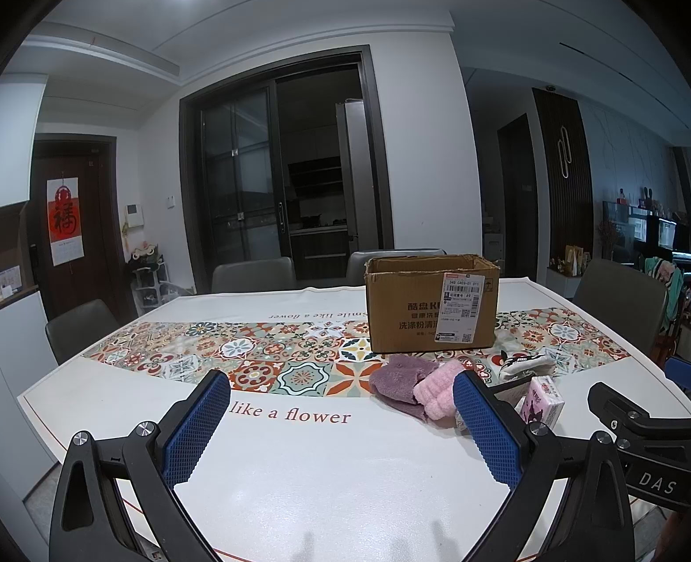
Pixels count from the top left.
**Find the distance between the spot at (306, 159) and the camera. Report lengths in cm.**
357.0 centimetres.

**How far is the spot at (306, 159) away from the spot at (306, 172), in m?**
0.191 metres.

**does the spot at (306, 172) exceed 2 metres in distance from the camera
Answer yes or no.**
Yes.

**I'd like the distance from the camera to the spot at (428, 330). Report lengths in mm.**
452 millimetres.

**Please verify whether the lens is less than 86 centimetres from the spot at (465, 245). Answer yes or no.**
No.

